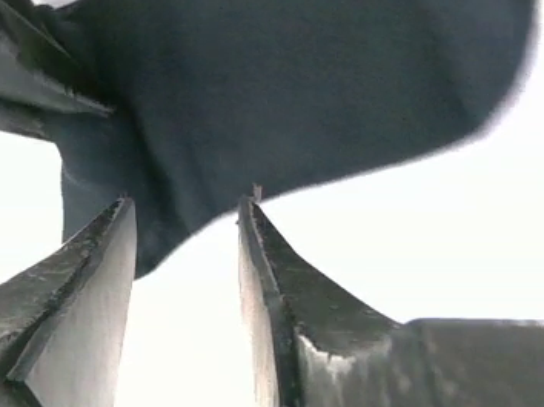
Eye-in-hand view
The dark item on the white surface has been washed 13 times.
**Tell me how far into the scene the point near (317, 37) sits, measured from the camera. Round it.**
roughly 0.16 m

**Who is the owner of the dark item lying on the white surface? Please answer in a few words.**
The photo cannot show that.

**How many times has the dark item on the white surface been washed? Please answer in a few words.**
13 times

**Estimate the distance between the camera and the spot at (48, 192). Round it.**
roughly 0.24 m

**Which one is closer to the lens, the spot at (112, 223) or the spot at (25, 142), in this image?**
the spot at (112, 223)

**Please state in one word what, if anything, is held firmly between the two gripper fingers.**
Nothing

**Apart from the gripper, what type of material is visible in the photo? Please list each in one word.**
Fabric

